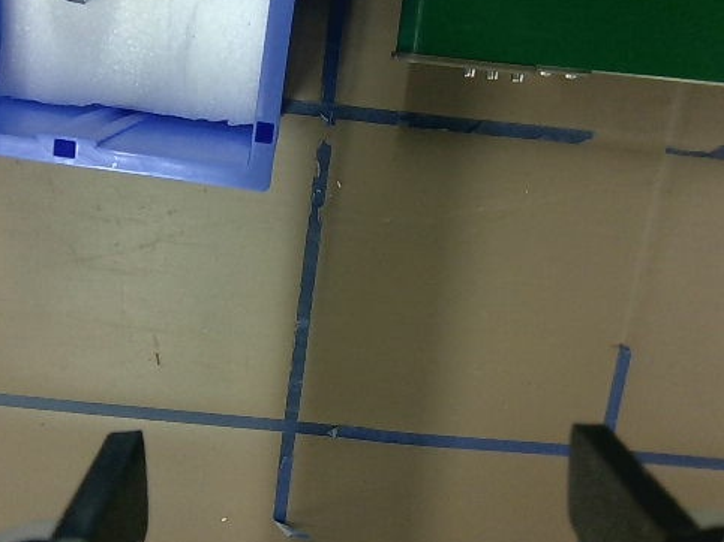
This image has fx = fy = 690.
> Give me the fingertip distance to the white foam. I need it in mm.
327
